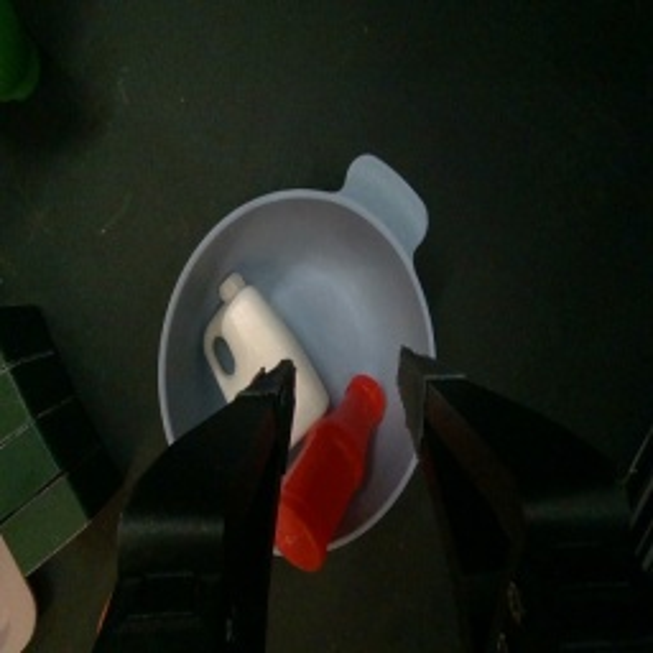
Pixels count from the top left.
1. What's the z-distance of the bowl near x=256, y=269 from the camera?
19.2 cm
